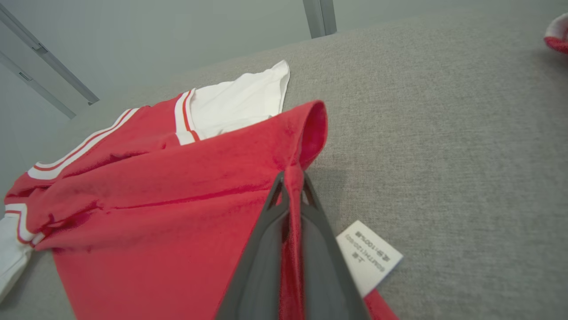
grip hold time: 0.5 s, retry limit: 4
1. Now find how far the spot at pixel [277, 57] is from the white label at [368, 255]. Give it in m.
Looks like 0.263 m.
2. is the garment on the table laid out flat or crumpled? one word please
crumpled
3. Find the distance between the spot at pixel [52, 210] and the camera. Give it in m.
That's 0.185 m.
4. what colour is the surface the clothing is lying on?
grey
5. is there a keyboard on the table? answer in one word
no
6. How far from the camera would you say the white label at [368, 255] is? Give it in m.
Roughly 0.107 m from the viewpoint.
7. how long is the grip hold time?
the grip hold time is 0.5 seconds.
